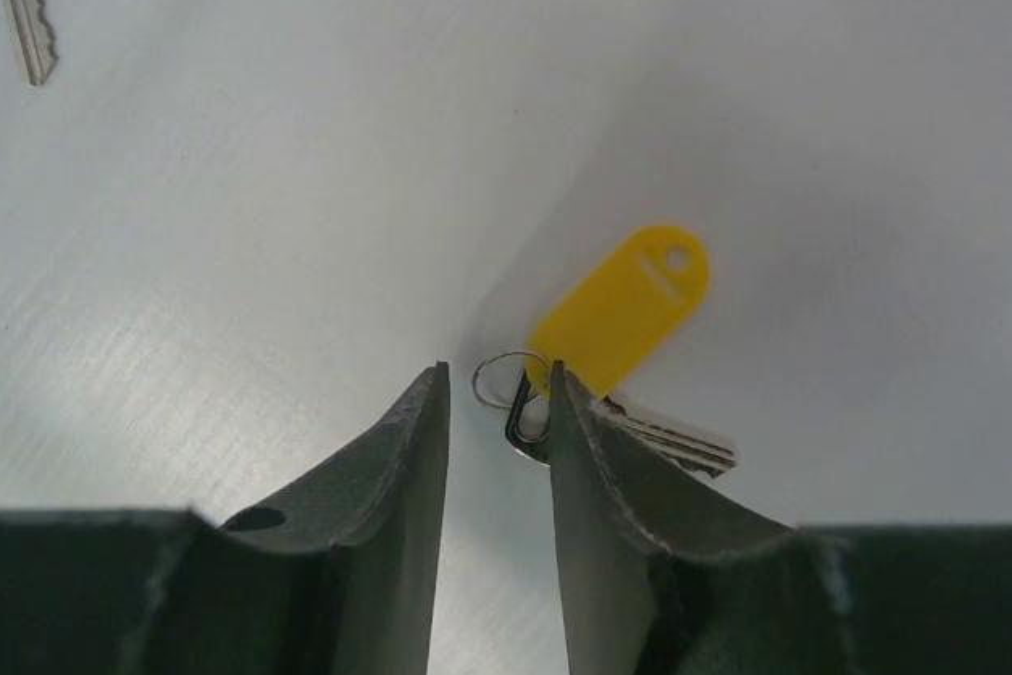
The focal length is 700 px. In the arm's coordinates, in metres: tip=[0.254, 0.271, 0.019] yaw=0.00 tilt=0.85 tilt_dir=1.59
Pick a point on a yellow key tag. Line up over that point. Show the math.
Yellow key tag: pixel (633, 299)
Spot straight below the gripper: (498, 374)
Offset right in the picture ≈ 0.031 m
Offset up in the picture ≈ 0.017 m
Picture right, in the arm's axes = (cos(yaw), sin(yaw)) = (cos(0.00), sin(0.00)) = (1.000, 0.000)
Picture up, in the arm's axes = (-sin(yaw), cos(yaw)) = (0.000, 1.000)
Move = offset right * picture right + offset up * picture up = 0.031 * (1.000, 0.000) + 0.017 * (0.000, 1.000) = (0.031, 0.017) m
New position = tip + move = (0.254, 0.271) + (0.031, 0.017) = (0.285, 0.288) m
Distance to move = sqrt(0.031^2 + 0.017^2) = 0.035 m
Lined up already (within 0.02 m)? 0.035 >= 0.02, so no
